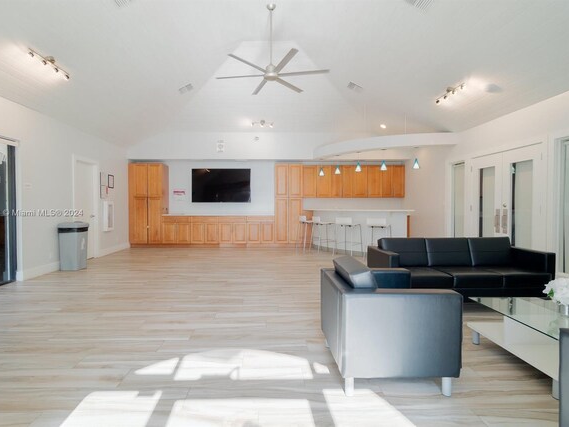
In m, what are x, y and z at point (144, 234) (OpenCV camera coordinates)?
(-4.06, 0.61, 9.50)

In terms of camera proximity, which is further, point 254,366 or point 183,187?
point 183,187

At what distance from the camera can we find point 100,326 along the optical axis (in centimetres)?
326

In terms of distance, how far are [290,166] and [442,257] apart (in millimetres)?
6226

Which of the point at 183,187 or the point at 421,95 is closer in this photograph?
the point at 421,95

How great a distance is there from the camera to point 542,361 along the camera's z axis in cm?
229

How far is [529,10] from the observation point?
3.66 m

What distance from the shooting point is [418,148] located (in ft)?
29.6

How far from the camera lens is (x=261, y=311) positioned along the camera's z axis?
149 inches

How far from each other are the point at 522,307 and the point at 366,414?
1.69m

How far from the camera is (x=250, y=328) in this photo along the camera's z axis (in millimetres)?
3255

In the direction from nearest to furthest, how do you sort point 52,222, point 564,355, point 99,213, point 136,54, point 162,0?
point 564,355
point 162,0
point 136,54
point 52,222
point 99,213

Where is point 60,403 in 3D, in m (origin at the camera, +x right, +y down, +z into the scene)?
(-1.37, 1.16, 1.99)

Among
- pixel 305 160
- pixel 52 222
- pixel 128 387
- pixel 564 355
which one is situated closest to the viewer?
pixel 564 355

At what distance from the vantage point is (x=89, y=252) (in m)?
7.34

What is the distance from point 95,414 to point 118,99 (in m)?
5.89

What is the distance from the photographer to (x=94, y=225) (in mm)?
7501

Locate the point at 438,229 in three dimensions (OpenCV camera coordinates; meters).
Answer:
(3.63, 0.38, 7.95)

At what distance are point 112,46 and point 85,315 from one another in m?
3.63

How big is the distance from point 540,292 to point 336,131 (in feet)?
21.9

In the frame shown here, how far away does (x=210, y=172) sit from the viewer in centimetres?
1002

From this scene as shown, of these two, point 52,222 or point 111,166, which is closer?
point 52,222

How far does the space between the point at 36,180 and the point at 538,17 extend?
24.3ft
